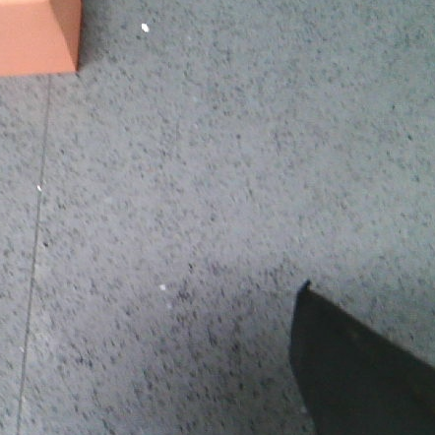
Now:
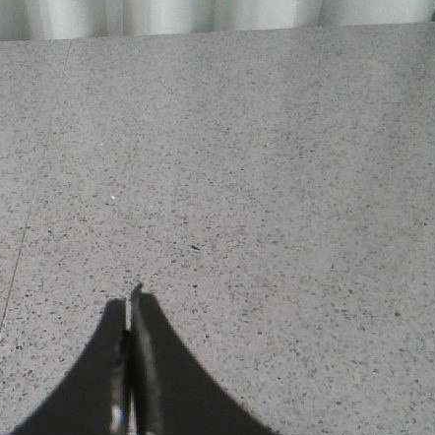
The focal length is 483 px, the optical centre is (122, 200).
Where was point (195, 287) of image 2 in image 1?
[238, 138]
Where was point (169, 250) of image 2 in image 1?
[210, 94]
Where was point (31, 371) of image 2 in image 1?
[75, 230]
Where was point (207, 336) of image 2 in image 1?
[250, 190]
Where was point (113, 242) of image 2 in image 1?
[148, 87]
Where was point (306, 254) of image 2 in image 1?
[365, 93]
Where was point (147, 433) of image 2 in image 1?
on the gripper
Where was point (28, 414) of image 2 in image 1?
[77, 270]
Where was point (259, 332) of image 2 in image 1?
[304, 185]
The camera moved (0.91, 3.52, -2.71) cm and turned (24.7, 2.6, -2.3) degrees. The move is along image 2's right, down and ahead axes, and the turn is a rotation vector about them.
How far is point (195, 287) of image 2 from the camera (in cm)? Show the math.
In image 1: (238, 138)
Lens distortion: small
With the camera's turn undone = (238, 138) rotated by (-24.7, -2.6, 2.3) degrees = (217, 355)
Parallax in y = 355 - 287 = 68 px
Pixels from centre = 355 - 200 = 155 px
Depth = (focal length * move down - pixels from centre * move ahead) / parallax = (483 * 3.52 - 155 * (-2.71)) / 68 = (1700.16 - (-420.05)) / 68 = 2120.21 / 68 = 31.2 cm
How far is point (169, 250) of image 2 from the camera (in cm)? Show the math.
In image 1: (210, 94)
Lens distortion: small
With the camera's turn undone = (210, 94) rotated by (-24.7, -2.6, 2.3) degrees = (187, 309)
Parallax in y = 309 - 250 = 59 px
Pixels from centre = 309 - 200 = 109 px
Depth = (focal length * move down - pixels from centre * move ahead) / parallax = (483 * 3.52 - 109 * (-2.71)) / 59 = (1700.16 - (-295.39)) / 59 = 1995.55 / 59 = 33.8 cm
